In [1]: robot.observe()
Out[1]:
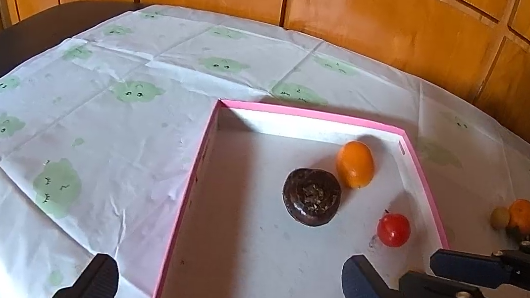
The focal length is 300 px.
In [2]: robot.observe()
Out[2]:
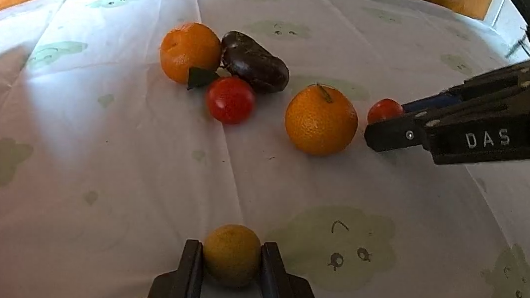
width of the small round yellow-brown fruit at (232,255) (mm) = 21
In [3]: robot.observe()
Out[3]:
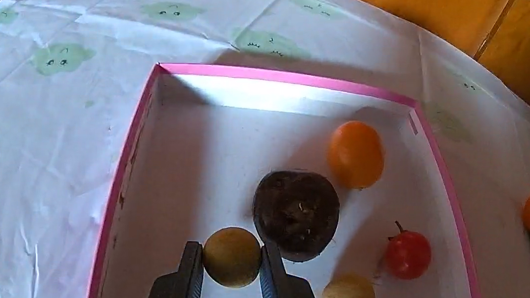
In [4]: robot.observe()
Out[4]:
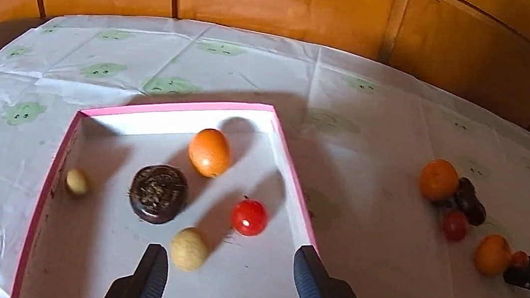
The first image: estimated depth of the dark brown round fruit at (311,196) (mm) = 203
